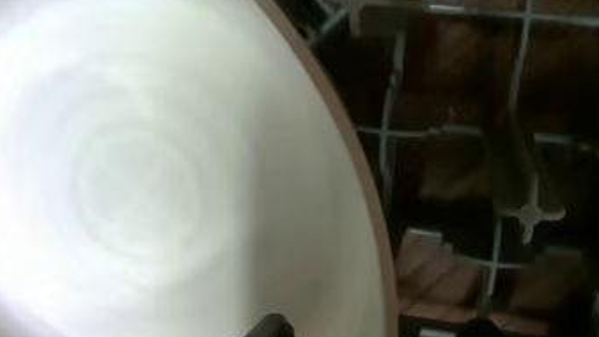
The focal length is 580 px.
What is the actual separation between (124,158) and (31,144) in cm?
2.0

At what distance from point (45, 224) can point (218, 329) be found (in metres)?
0.045

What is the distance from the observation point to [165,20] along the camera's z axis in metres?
0.122

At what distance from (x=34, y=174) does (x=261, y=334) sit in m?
0.074

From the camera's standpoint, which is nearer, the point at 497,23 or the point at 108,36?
the point at 108,36

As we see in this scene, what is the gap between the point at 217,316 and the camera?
13.2 centimetres

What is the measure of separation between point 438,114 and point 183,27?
0.323 feet

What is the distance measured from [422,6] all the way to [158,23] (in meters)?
0.082

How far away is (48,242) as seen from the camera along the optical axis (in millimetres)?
137

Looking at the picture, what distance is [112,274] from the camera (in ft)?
0.454

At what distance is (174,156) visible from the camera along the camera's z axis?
13.0 cm

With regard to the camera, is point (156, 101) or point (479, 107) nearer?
point (156, 101)

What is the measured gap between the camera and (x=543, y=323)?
0.199 metres

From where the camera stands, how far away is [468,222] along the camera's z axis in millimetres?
193

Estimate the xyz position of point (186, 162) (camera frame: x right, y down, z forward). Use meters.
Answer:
(-0.024, -0.002, 0.129)

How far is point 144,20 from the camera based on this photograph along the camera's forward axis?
12.3 centimetres

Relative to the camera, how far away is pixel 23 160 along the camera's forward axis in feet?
0.437

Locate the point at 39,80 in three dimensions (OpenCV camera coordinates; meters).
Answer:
(-0.054, -0.019, 0.128)

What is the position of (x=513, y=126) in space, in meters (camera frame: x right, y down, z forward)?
(0.069, -0.013, 0.177)

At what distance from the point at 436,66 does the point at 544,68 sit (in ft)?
0.114

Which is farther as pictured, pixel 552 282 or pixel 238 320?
pixel 552 282
